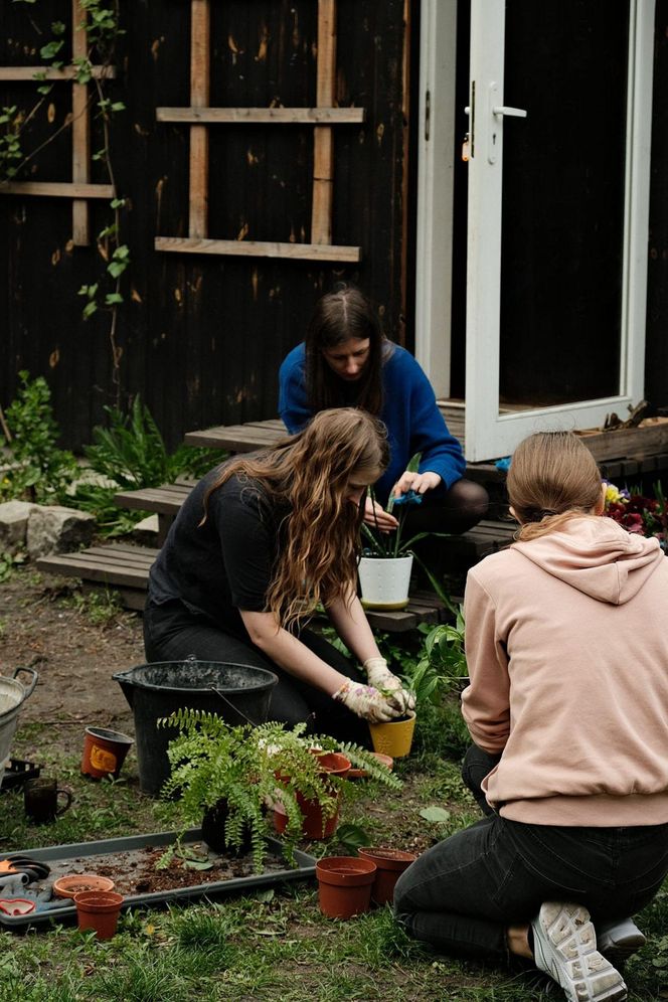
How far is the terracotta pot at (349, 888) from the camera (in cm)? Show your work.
Opposite edges: (346, 856), (346, 920)
Actual size ≈ 15.0 cm
Size in the image = 920 - 856 = 64 px
Focal length ≈ 2190 px
Distance from the camera = focal length × actual size / size in the image = 2190 × 15.0 / 64 = 513.3 cm
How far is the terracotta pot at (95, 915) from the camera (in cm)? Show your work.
Opposite edges: (100, 890), (100, 940)
Actual size ≈ 11.0 cm
Size in the image = 940 - 890 = 50 px
Distance from the camera = focal length × actual size / size in the image = 2190 × 11.0 / 50 = 481.8 cm
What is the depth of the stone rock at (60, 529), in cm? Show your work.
Opposite edges: (26, 532), (94, 532)
Actual size ≈ 33.2 cm
Size in the image = 94 - 26 = 68 px
Distance from the camera = focal length × actual size / size in the image = 2190 × 33.2 / 68 = 1069.2 cm
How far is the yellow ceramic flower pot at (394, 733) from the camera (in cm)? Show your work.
Opposite edges: (369, 729), (414, 729)
Actual size ≈ 14.1 cm
Size in the image = 414 - 369 = 45 px
Distance from the camera = focal length × actual size / size in the image = 2190 × 14.1 / 45 = 686.2 cm
